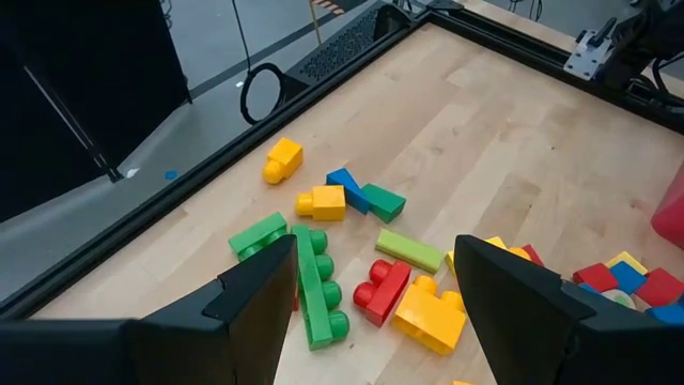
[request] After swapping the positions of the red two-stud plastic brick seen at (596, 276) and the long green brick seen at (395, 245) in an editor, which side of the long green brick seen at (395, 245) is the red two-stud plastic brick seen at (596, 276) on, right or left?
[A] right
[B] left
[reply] B
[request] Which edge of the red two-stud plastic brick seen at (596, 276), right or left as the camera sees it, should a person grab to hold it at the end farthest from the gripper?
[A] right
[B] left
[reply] A
